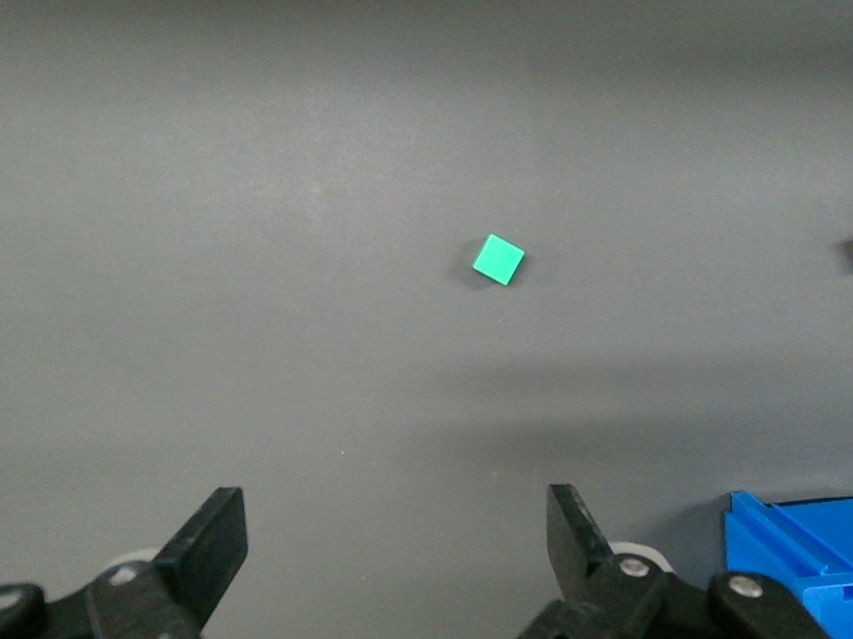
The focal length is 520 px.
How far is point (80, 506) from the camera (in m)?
0.544
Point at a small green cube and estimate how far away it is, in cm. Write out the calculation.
Position in the image: (499, 258)
Endpoints: (481, 250), (516, 269)
Apparent size = √((516 - 481)² + (269 - 250)²) = 40 px
Actual size ≈ 3.7 cm
Depth = focal length · actual size / apparent size = 520 · 3.7 / 40 = 48.1 cm
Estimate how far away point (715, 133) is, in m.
0.485
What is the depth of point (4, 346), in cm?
52.3
